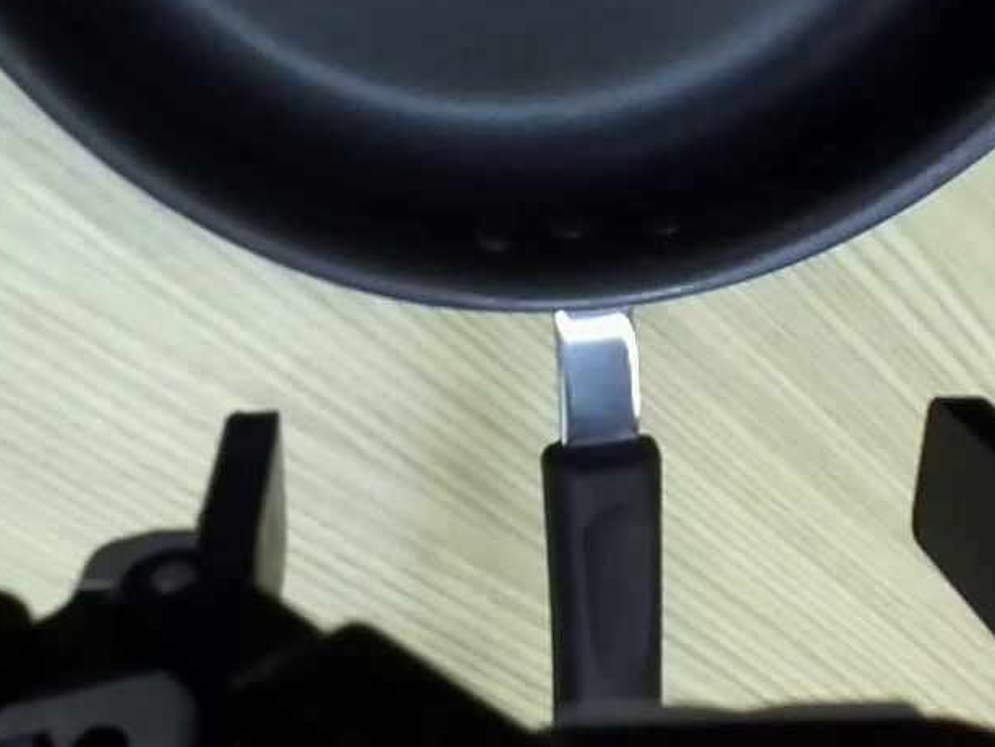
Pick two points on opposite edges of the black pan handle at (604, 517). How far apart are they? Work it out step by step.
Real span ≈ 2.5 cm
Edge pixels: (545, 517), (660, 517)
Span in pixels = 660 − 545 = 115 px
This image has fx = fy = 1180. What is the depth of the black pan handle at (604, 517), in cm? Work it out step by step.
Depth = focal length × real span / span in pixels = 1180 × 2.5 / 115 = 25.7 cm
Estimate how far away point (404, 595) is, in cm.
34.9
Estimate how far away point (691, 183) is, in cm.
27.4
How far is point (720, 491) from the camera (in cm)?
35.4
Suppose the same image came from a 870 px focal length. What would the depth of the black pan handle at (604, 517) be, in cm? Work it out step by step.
Depth = focal length × real span / span in pixels = 870 × 2.5 / 115 = 18.9 cm
